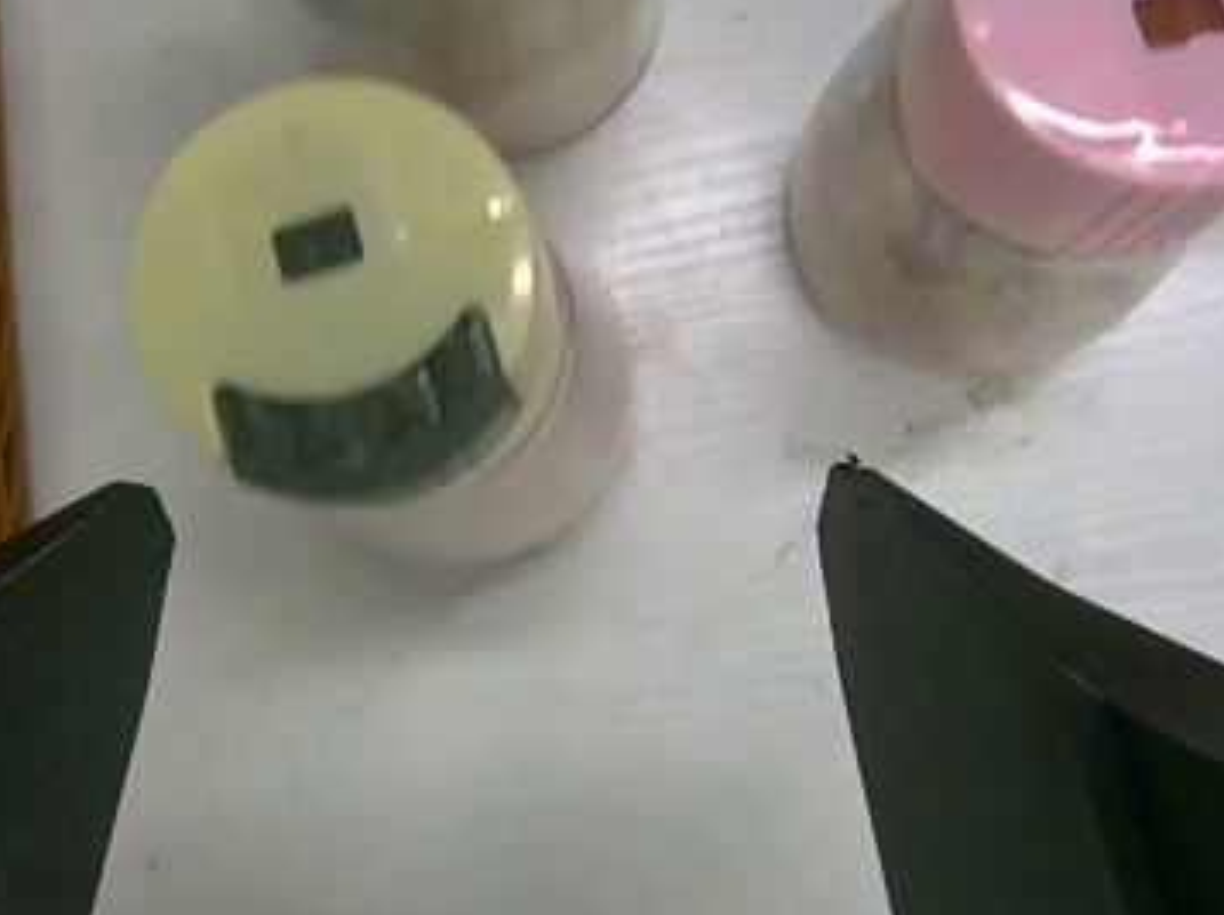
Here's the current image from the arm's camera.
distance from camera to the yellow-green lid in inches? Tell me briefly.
5.8 inches or so.
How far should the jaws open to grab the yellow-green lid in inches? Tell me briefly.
Just about 1.8 inches.
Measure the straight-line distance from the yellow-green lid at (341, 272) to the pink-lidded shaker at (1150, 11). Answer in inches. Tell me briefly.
Somewhere around 3.6 inches.
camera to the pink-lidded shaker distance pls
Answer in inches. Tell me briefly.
It's 5.6 inches away.
